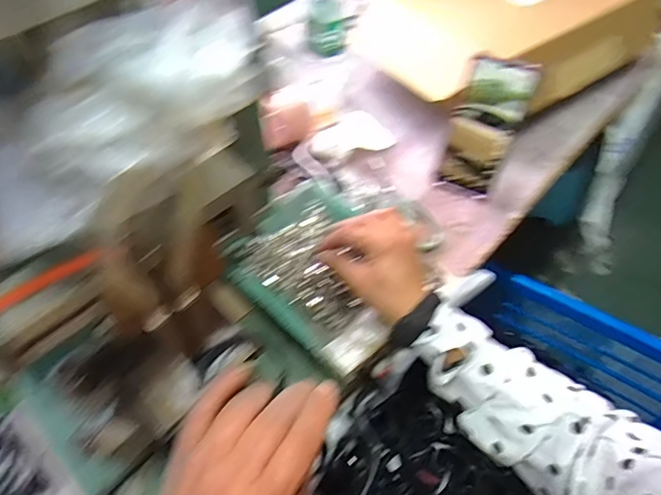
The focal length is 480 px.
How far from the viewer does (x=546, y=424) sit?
14.66 inches

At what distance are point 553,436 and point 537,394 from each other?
0.105 feet

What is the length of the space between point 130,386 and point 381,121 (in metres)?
0.558

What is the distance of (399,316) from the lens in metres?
0.421

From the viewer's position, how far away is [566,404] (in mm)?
380

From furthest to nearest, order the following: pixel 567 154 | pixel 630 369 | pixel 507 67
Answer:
pixel 630 369 > pixel 567 154 > pixel 507 67

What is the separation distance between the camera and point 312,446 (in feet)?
0.835

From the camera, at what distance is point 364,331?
448 millimetres

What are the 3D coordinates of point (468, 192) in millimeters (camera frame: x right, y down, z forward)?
(182, -73, 637)

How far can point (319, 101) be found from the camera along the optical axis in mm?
733

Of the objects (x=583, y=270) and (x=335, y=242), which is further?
(x=583, y=270)

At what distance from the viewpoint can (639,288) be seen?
1494mm

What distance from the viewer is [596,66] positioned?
73.3cm

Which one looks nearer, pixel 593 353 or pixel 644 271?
pixel 593 353

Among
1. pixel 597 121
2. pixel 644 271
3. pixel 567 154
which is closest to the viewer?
pixel 567 154

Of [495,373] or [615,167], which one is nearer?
[495,373]

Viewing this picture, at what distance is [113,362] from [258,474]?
118 mm

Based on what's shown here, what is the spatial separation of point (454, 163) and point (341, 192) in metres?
0.164

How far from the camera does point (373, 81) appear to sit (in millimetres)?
716

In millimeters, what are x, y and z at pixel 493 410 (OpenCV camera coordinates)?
(133, 134, 396)

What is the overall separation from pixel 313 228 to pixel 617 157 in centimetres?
62.4

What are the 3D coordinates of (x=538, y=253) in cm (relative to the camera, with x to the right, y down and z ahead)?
(66.1, 1.8, 154.1)

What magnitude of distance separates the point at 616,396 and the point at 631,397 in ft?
0.095
